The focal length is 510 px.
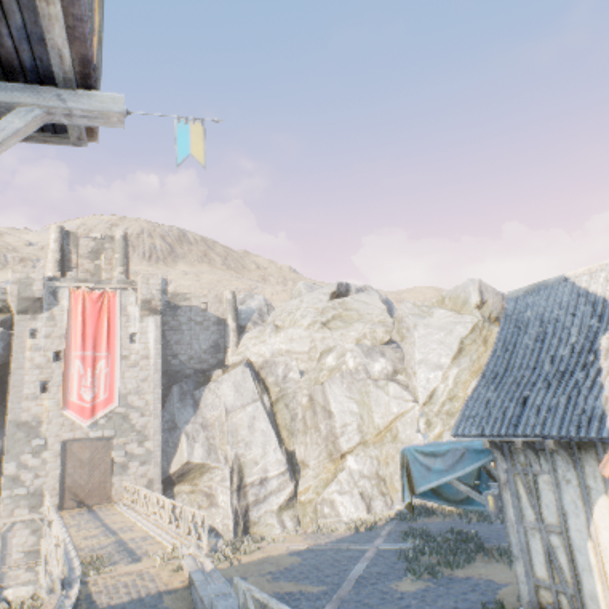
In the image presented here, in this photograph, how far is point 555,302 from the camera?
1067cm

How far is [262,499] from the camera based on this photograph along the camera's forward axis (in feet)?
112

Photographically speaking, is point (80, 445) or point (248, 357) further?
point (248, 357)

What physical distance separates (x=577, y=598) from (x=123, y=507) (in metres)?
26.7

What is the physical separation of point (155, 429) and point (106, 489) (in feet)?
14.7

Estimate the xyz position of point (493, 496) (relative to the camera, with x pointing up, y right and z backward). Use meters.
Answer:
(-3.70, 3.70, -10.36)

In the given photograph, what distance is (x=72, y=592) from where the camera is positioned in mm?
14758

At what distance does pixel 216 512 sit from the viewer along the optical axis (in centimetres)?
3367

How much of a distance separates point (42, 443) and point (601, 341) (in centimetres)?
3184

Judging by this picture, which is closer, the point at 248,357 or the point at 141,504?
the point at 141,504

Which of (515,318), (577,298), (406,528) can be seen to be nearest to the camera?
(577,298)

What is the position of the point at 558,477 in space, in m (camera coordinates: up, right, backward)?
(-2.85, 4.27, -8.83)

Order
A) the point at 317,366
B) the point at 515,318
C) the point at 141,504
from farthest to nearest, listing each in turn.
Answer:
1. the point at 317,366
2. the point at 141,504
3. the point at 515,318

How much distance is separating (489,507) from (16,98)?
34.1 ft

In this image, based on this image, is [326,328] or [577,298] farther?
[326,328]

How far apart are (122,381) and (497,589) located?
91.7ft

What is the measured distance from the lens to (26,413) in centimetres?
3175

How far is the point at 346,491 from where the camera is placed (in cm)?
3128

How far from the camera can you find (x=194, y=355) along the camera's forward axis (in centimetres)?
4017

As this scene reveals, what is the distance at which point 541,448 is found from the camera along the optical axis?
357 inches

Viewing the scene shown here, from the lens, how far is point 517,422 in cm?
917

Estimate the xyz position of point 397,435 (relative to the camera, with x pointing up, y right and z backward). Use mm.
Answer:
(-7724, 5582, -31547)

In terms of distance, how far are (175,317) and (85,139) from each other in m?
36.0
